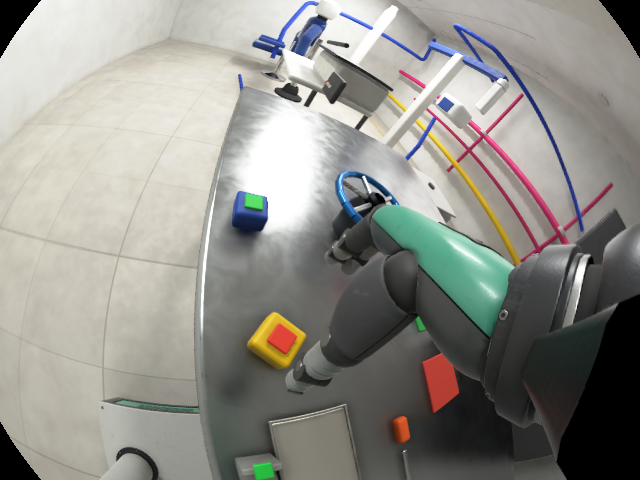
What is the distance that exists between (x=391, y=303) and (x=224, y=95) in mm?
3211

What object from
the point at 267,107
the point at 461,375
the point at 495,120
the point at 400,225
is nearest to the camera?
the point at 400,225

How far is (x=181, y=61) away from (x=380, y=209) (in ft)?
15.069

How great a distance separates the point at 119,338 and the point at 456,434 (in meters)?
1.330

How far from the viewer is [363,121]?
2.540 meters

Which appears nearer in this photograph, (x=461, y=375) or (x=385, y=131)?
(x=461, y=375)

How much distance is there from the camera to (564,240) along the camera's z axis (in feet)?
5.561

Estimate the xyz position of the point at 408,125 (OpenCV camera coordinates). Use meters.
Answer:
(1.428, -1.847, 3.054)

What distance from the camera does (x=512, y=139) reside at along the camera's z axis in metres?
2.613

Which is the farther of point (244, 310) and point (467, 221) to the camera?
point (467, 221)

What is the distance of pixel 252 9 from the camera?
309.4 centimetres

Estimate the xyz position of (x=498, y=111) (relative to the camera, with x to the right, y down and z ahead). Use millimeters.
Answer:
(3462, -2492, 2788)

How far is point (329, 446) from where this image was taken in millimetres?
222

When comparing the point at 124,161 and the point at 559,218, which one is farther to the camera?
the point at 559,218

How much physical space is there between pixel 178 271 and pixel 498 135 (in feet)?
16.288

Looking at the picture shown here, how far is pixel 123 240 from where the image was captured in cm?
91.0

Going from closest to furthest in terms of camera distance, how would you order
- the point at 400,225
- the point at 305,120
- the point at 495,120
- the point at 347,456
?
the point at 400,225 < the point at 347,456 < the point at 305,120 < the point at 495,120

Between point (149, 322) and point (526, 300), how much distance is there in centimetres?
122.7

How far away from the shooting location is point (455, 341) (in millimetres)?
61

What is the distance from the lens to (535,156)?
224.9 cm

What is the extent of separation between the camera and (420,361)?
1.333 feet

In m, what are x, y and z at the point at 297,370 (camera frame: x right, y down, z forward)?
(-0.016, 0.093, 0.139)

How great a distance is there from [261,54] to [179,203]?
556.6cm
